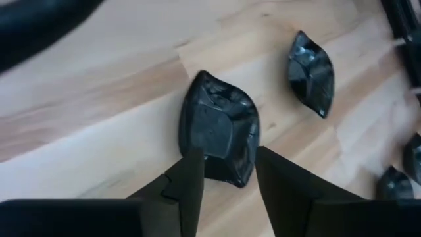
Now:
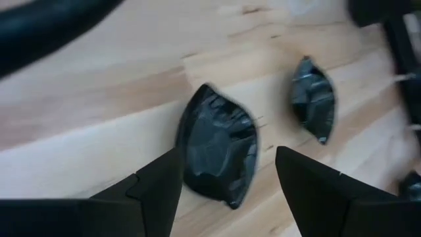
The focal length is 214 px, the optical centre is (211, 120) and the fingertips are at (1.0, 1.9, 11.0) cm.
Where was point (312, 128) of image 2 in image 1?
[311, 103]
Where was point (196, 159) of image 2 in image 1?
[200, 144]
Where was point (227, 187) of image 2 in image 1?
[232, 167]
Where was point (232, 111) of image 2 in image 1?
[231, 95]
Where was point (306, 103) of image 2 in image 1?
[304, 78]
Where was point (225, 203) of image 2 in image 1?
[232, 182]
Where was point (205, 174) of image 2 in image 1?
[211, 157]
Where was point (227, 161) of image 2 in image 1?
[231, 143]
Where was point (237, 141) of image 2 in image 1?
[239, 122]
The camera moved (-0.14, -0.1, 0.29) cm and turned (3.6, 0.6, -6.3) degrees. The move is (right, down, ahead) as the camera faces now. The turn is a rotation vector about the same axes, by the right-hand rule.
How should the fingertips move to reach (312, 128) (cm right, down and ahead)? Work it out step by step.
Match in image 1: (311, 103)
Lens distortion: small
Corrected for the turn = (311, 103) rotated by (-3.6, -0.6, 6.3) degrees = (309, 127)
Disparity in x = 309 − 312 = -3 px, too small to triangulate
Depth by eye ≈ 25.3 cm
Right of the camera = (x − centre x) × depth / focal length = (312 − 211) × 25.3 / 214 = 11.9 cm
Down from the camera = (y − centre y) × depth / focal length = (128 − 120) × 25.3 / 214 = 0.9 cm
From the fingertips = (right, down, depth) − fingertips = (11.9, 0.9, 25.3) − (1.0, 1.9, 11.0) = (10.9, -1.0, 14.3) cm
Between the fingers? no
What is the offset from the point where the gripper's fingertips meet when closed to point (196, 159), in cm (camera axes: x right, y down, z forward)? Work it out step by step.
Match in image 1: (200, 144)
Lens distortion: small
Corrected for the turn = (200, 144) rotated by (-3.6, -0.6, 6.3) degrees = (194, 156)
Disparity in y = 156 − 159 = -3 px, too small to triangulate
Depth by eye ≈ 17.5 cm
Right of the camera = (x − centre x) × depth / focal length = (196 − 211) × 17.5 / 214 = -1.2 cm
Down from the camera = (y − centre y) × depth / focal length = (159 − 120) × 17.5 / 214 = 3.2 cm
From the fingertips = (right, down, depth) − fingertips = (-1.2, 3.2, 17.5) − (1.0, 1.9, 11.0) = (-2.2, 1.3, 6.5) cm
Between the fingers? no
